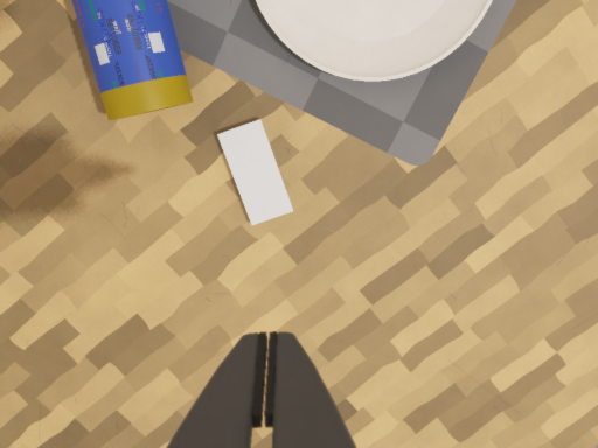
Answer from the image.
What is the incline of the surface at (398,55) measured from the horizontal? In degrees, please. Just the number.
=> 17
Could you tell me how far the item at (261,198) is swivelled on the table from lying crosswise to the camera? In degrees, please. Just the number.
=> 71
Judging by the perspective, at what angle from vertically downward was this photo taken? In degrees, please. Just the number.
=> 14
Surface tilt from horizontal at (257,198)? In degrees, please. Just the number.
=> 0
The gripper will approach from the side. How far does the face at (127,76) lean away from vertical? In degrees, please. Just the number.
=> 86
